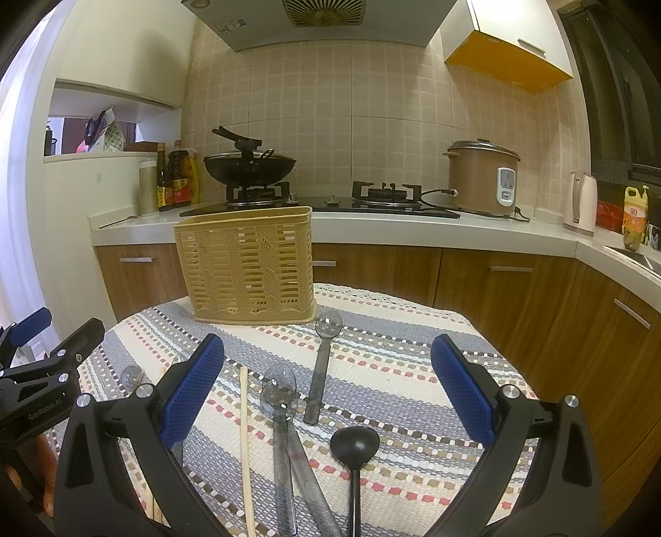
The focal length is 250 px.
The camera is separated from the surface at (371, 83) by 86.2cm.
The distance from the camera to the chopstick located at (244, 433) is 17.3cm.
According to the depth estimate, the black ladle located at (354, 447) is 15.2cm from the camera.
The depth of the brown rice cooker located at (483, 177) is 66.0cm.
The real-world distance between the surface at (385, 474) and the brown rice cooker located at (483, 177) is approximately 81.2cm.
